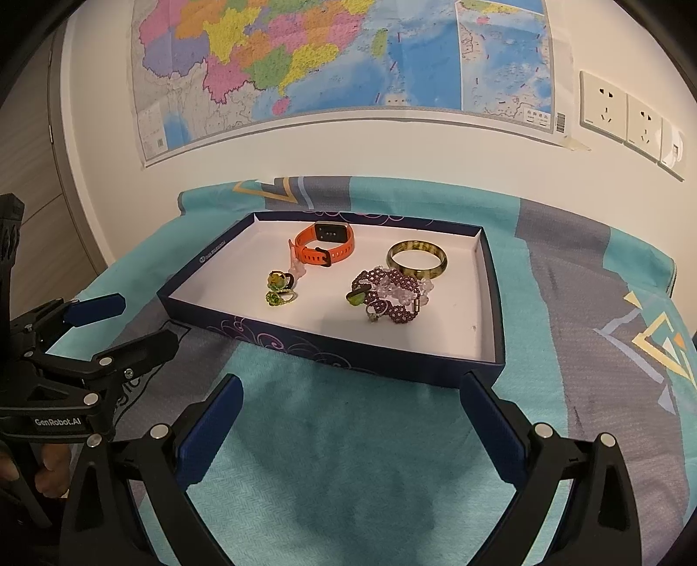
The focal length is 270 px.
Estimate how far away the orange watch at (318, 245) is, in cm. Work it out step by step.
Actual size ≈ 7.0 cm
Edges: (296, 257), (352, 229)
Size in the image = sqrt((352 - 296)^2 + (257 - 229)^2) = 63 px
Depth = focal length * actual size / size in the image = 270 * 7.0 / 63 = 30.0 cm
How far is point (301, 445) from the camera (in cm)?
14.0
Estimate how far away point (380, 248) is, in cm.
29.1
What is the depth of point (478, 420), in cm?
8.7
